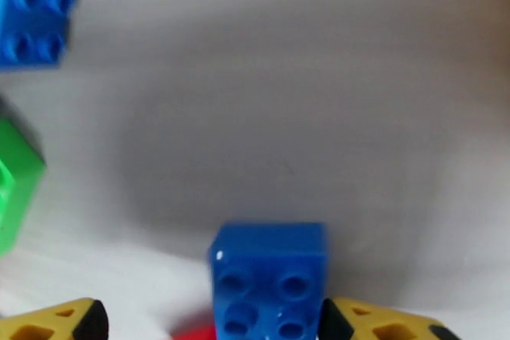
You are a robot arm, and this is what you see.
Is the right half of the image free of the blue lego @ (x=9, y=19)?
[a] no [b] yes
b

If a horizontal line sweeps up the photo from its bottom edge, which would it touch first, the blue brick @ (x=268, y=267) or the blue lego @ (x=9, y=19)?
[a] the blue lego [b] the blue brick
b

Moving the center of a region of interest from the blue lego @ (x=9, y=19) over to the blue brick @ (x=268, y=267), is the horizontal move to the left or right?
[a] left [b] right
b

